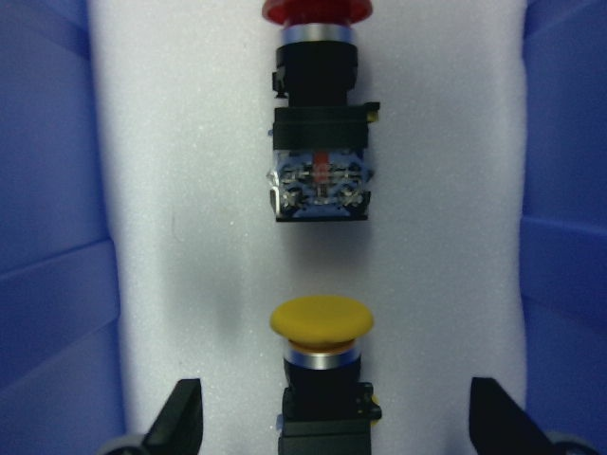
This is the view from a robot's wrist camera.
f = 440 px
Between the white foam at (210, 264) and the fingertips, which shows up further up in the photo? The white foam at (210, 264).
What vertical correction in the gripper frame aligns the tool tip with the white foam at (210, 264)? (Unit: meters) 0.040 m up.
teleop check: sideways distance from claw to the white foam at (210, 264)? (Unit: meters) 0.053 m left.
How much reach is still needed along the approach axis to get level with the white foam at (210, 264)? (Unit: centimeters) ~2.7 cm.
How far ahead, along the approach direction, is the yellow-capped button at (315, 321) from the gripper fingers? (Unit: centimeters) ~0.5 cm.
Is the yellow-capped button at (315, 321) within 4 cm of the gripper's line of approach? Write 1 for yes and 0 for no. 1
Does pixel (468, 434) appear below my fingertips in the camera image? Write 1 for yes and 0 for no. 1.
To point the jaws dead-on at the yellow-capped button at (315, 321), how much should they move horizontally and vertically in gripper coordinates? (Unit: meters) 0.009 m left / 0.023 m up.
